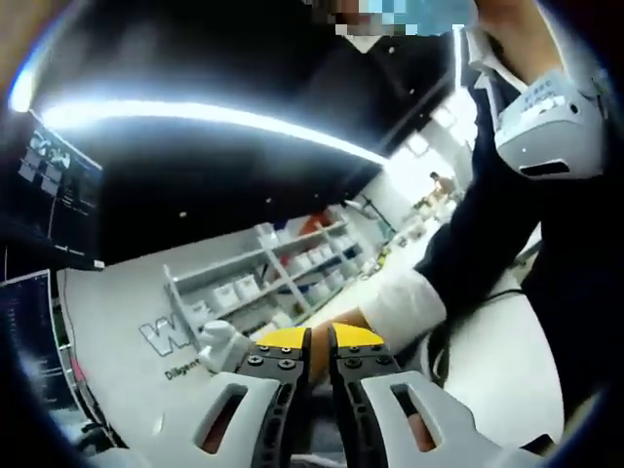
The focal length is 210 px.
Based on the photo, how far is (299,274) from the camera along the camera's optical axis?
3151 millimetres

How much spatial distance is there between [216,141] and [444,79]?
5.147 metres

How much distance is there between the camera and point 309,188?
4.372 meters

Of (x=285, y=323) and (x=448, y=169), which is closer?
(x=285, y=323)

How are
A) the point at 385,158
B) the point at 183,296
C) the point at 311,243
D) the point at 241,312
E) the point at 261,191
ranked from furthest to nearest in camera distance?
the point at 385,158, the point at 311,243, the point at 261,191, the point at 241,312, the point at 183,296

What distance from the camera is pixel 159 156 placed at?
1641 mm

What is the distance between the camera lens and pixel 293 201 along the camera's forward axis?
14.432ft

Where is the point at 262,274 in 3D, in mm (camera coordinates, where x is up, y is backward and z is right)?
(-686, -3406, -901)

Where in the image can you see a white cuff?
(409, 296)

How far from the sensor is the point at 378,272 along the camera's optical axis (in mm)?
1255

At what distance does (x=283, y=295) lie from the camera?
3372 millimetres

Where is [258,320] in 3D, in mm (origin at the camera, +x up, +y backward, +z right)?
(-1301, -2862, -860)

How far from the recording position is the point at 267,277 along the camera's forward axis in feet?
11.154

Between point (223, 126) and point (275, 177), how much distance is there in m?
1.457

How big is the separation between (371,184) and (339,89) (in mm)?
3965

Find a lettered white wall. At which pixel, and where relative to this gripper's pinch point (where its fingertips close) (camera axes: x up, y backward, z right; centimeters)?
[167,336], offset (-123.1, -172.7, -185.1)

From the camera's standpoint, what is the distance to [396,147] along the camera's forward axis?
532.1 centimetres

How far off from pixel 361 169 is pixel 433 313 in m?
5.485

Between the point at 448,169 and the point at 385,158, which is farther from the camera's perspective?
the point at 385,158
